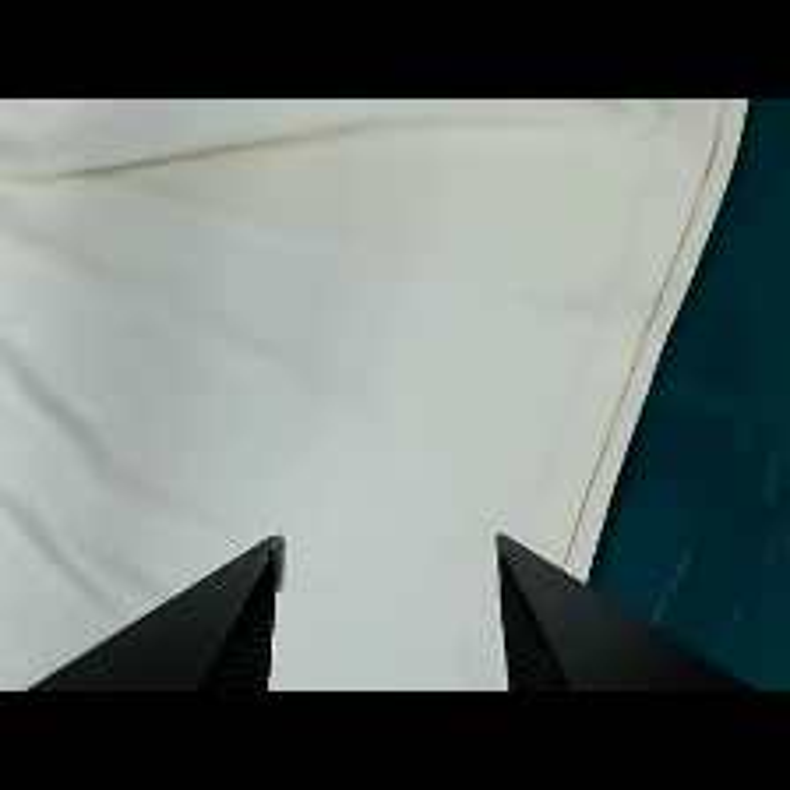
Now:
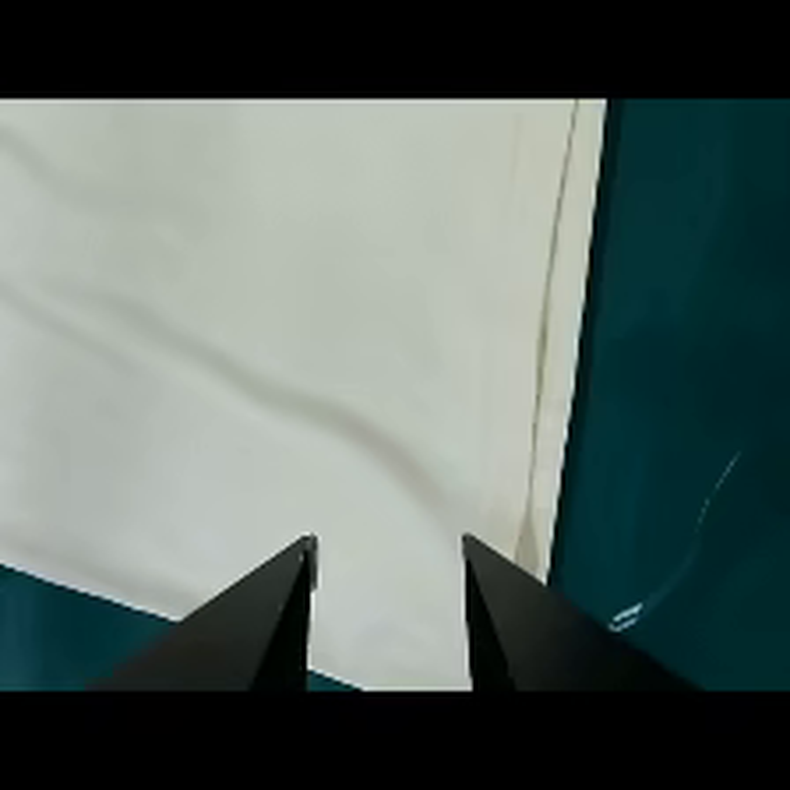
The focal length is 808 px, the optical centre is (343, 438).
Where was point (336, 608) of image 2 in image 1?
out of view
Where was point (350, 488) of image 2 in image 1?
out of view
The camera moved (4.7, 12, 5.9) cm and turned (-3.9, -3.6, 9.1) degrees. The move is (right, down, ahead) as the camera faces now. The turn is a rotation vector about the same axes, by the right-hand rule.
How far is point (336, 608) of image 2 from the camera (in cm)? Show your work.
In image 1: out of view, so can't triangulate
Estimated depth ≈ 36.0 cm
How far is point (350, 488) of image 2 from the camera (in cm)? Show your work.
In image 1: out of view, so can't triangulate
Estimated depth ≈ 34.6 cm
